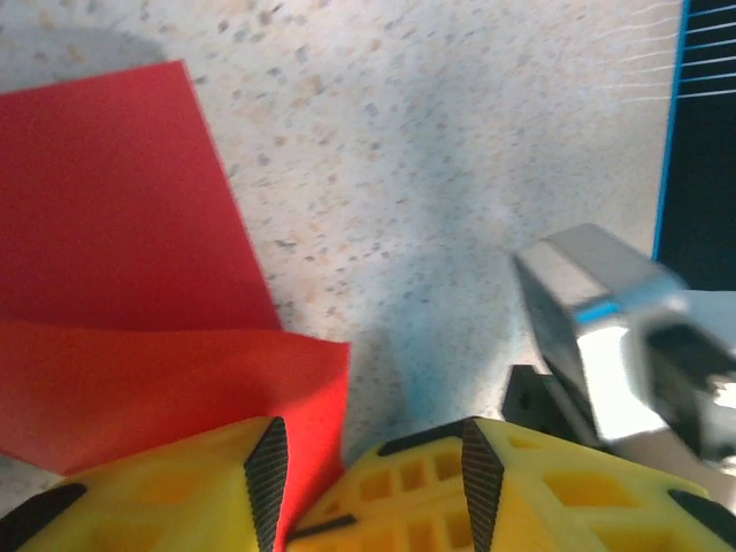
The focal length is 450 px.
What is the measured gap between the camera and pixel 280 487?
90 millimetres

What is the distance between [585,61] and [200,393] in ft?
0.963

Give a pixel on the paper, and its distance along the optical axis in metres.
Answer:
(116, 265), 0.087 metres

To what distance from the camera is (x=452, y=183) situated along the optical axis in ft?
0.582

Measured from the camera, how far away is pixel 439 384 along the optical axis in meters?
0.192

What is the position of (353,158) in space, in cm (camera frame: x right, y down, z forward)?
(-0.4, -3.5, 13.4)

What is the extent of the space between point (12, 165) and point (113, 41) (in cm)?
2.9

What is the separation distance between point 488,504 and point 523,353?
197mm

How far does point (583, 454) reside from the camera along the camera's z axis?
0.234 ft

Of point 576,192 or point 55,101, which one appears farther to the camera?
point 576,192

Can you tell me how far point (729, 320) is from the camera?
0.280ft

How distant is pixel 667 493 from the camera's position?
0.061 metres

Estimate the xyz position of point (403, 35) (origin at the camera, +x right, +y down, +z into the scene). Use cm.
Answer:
(1.1, -7.7, 14.3)

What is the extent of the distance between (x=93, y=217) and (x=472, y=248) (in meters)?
0.150

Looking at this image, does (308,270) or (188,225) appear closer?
(188,225)

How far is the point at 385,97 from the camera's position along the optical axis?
141 millimetres

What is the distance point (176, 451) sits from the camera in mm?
74

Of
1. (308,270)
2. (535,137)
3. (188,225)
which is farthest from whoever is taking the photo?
(535,137)
